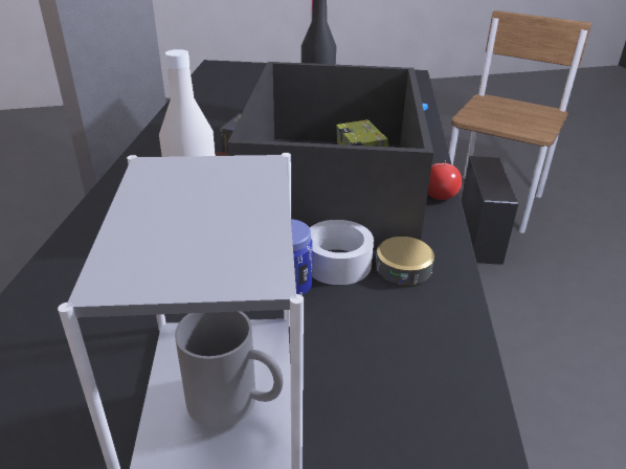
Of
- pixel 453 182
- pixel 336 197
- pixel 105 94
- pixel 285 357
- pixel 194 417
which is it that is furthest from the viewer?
pixel 105 94

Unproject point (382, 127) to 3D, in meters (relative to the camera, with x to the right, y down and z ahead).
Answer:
(0.150, -0.231, 1.198)

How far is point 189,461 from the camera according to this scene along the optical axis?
566 millimetres

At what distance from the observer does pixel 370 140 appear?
1.005 metres

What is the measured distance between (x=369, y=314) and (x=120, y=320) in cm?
33.3

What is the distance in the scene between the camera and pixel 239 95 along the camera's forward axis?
146.3 centimetres

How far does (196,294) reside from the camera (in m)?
0.412

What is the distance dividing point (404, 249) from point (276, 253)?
41.4 cm

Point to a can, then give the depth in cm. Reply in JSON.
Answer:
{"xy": [404, 261], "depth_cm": 81.1}

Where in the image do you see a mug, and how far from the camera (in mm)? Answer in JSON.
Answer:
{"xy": [224, 376], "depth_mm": 558}

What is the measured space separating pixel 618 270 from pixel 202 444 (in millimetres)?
2230

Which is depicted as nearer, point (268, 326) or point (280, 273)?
point (280, 273)

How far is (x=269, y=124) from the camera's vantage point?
1.147m

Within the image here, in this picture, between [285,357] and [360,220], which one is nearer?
[285,357]

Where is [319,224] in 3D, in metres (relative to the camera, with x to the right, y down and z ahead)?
(0.011, -0.015, 0.864)

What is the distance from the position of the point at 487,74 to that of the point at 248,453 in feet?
8.155

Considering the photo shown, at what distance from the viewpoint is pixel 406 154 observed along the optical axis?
808 mm

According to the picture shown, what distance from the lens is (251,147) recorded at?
82.1 cm

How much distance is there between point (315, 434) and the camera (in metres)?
0.605
